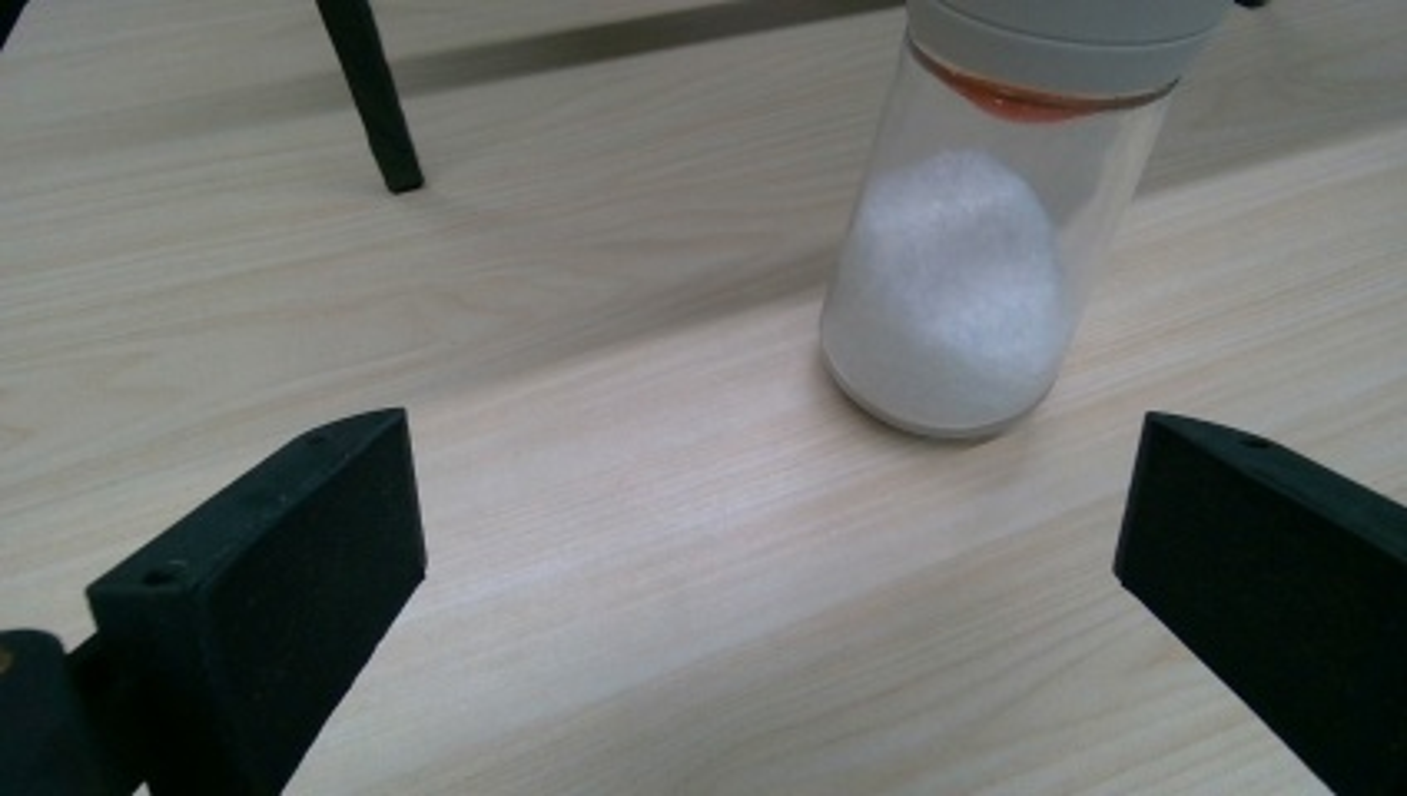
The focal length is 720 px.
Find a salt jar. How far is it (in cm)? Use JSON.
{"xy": [1033, 81], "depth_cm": 15.4}
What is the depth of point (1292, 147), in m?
0.333
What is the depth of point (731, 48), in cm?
38.0
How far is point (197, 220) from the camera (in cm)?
28.6
